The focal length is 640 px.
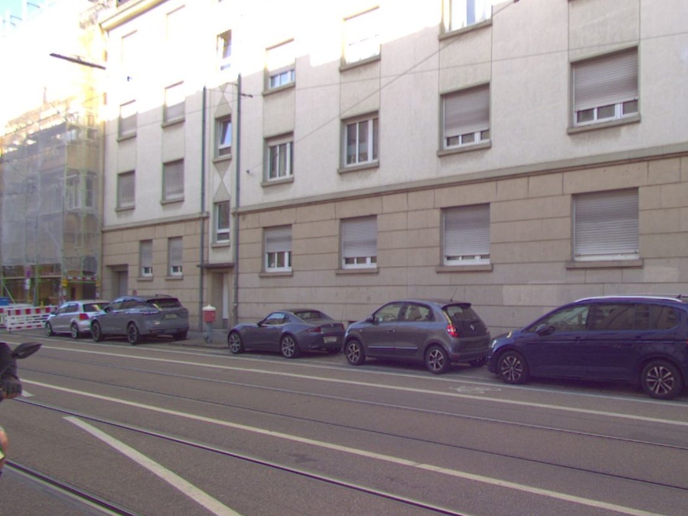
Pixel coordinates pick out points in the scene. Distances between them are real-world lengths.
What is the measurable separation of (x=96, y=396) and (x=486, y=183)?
10.9m

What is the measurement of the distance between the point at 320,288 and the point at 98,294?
51.9 feet

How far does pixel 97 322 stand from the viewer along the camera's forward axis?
961 inches

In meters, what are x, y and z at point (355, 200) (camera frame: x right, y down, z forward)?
(0.39, -1.78, 20.62)

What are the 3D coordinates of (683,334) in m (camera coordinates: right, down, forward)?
(5.33, 1.16, 9.39)

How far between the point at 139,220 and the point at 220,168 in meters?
6.58

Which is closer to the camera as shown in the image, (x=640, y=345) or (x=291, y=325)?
(x=640, y=345)

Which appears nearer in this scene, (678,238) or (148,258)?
(678,238)

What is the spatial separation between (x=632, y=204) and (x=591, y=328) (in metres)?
4.93

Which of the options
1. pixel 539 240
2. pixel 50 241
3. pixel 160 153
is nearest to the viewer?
pixel 539 240

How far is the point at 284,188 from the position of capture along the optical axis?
2320 centimetres

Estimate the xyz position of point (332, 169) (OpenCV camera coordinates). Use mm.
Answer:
(-339, -2854, 21529)

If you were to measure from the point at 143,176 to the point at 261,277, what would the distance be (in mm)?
10037

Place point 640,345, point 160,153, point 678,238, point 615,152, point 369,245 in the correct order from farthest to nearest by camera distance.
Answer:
point 160,153 → point 369,245 → point 615,152 → point 678,238 → point 640,345

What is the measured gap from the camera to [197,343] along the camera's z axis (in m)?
22.2

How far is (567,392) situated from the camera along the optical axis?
10.6 m

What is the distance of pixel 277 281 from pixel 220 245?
4.19 metres

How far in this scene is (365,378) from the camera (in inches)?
491

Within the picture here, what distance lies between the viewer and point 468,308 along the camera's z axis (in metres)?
13.9

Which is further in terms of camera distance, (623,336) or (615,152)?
(615,152)

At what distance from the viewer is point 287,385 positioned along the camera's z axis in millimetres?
11142

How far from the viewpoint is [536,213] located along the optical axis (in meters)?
15.8

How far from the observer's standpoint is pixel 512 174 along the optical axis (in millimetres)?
16205
